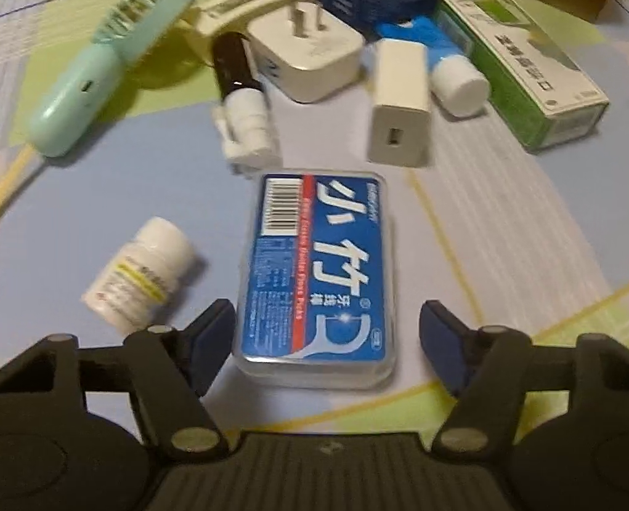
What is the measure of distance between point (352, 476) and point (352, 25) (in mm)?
273

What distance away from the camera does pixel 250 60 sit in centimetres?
23.7

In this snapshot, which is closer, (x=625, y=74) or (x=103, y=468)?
(x=103, y=468)

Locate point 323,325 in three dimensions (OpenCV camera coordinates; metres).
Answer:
(0.003, 0.024, 0.157)

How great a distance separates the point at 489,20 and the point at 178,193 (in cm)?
21.7

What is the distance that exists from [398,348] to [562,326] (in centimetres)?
8.1

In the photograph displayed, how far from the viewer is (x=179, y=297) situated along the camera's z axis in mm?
194

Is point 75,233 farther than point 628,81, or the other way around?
point 628,81

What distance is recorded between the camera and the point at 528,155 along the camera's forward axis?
0.775ft

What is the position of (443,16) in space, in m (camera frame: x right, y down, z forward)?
(0.086, -0.158, 0.268)

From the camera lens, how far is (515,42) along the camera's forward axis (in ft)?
0.788

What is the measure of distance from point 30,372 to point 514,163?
0.239 meters

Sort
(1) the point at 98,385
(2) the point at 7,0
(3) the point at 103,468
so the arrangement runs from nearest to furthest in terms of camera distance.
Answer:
(3) the point at 103,468 < (1) the point at 98,385 < (2) the point at 7,0

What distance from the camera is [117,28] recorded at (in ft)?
0.708

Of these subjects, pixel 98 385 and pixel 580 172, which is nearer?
pixel 98 385

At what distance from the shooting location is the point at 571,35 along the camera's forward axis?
29.5 cm

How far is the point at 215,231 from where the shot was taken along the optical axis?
0.688 ft

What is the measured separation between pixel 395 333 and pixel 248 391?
0.065 metres

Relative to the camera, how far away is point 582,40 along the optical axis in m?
0.293

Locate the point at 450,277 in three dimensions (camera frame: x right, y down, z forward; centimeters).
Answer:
(6.1, 1.1, 20.2)

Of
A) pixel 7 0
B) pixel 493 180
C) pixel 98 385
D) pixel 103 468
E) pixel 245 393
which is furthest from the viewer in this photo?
pixel 7 0

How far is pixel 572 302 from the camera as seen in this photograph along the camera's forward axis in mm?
197

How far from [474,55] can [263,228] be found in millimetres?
179
